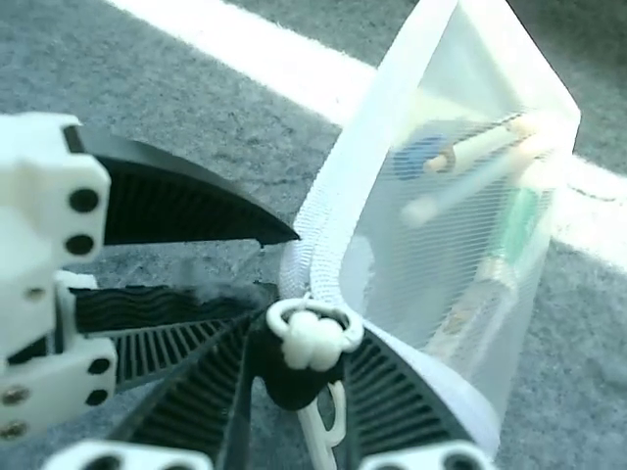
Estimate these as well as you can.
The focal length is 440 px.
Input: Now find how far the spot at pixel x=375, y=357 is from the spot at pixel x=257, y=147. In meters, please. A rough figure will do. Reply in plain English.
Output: Measured in 3D, the distance from the spot at pixel x=257, y=147 to the spot at pixel x=375, y=357 is 0.19 meters.
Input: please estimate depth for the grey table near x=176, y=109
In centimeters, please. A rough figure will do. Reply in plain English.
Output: Looking through the camera, the grey table near x=176, y=109 is about 27 centimeters away.
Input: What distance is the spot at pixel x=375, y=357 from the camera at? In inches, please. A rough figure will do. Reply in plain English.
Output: The range from the camera to the spot at pixel x=375, y=357 is 4 inches.
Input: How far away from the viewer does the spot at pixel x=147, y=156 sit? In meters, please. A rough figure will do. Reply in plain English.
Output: The estimated depth of the spot at pixel x=147, y=156 from the camera is 0.10 meters.
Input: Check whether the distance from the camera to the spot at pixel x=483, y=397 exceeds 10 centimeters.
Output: Yes.
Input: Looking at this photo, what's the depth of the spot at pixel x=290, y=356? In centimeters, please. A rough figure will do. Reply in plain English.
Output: The spot at pixel x=290, y=356 lies at roughly 10 centimeters from the camera.
